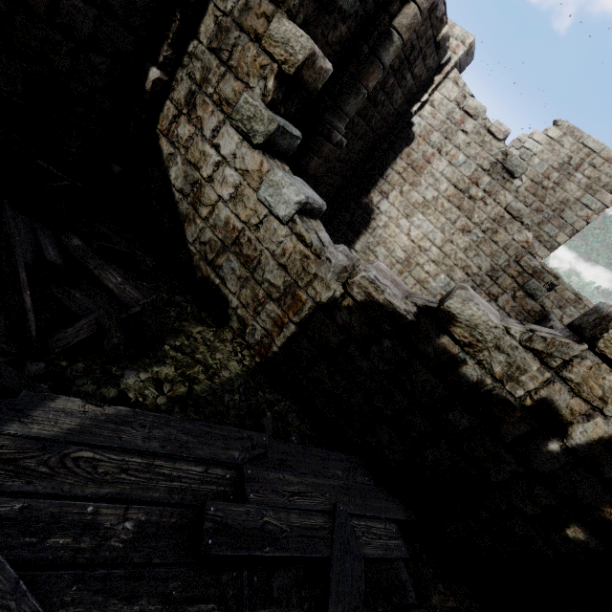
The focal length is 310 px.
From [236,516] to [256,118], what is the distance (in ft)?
15.2

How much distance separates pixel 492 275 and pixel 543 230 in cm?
546

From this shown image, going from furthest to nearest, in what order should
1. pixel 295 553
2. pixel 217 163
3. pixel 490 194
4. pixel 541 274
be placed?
pixel 541 274
pixel 490 194
pixel 217 163
pixel 295 553

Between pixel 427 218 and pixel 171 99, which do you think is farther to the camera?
pixel 427 218

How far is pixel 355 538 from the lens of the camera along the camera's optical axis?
3.17 m

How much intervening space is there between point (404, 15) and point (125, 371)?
9.29 metres

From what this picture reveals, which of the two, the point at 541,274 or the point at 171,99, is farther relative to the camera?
the point at 541,274

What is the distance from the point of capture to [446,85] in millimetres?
10992

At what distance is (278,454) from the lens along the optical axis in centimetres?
351

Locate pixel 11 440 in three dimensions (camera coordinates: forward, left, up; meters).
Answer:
(2.22, 2.13, -0.97)

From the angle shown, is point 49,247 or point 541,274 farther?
point 541,274

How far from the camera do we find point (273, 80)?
4.06m

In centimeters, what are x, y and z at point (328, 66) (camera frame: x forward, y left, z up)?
(431, -32, 337)

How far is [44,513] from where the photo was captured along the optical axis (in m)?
2.04

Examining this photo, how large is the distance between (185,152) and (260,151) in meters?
1.43

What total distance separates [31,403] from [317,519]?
9.15 feet

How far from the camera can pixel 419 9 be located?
23.1 feet

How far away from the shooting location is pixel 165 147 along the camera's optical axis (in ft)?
16.5

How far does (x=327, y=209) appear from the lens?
13.3 metres

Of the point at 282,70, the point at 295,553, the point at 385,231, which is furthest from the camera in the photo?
the point at 385,231

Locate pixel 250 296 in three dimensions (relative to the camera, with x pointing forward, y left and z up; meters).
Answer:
(4.75, 0.87, 0.14)

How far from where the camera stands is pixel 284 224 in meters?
4.27

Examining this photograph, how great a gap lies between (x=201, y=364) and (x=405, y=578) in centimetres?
337
